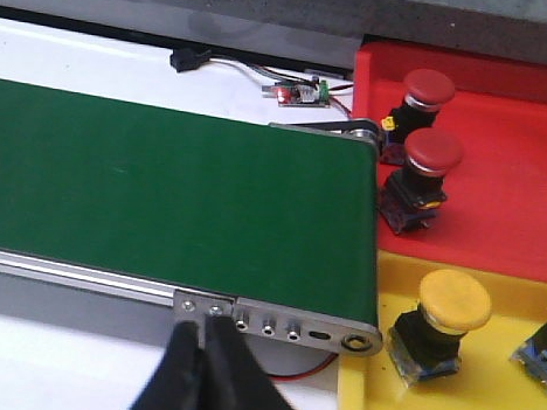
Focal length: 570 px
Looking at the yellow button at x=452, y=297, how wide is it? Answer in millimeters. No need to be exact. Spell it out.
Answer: thirty-six millimetres
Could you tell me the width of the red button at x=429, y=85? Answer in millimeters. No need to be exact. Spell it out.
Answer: thirty-five millimetres
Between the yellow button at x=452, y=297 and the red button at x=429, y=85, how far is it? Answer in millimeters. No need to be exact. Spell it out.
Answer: one hundred eighty-six millimetres
